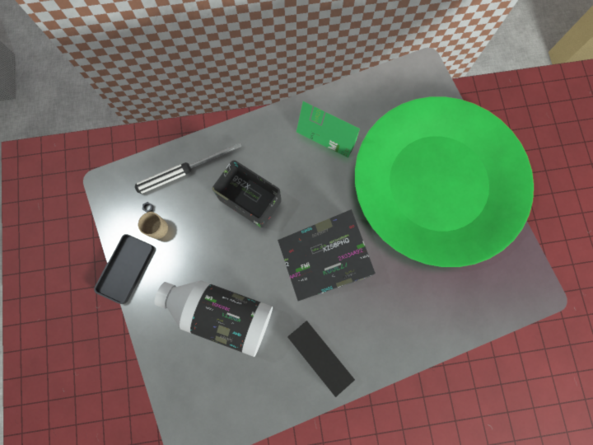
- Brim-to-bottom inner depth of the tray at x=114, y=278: 0.8 centimetres
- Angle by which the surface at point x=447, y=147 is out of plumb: 90°
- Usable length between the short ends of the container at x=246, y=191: 7.1 centimetres
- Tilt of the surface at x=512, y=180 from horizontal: 24°
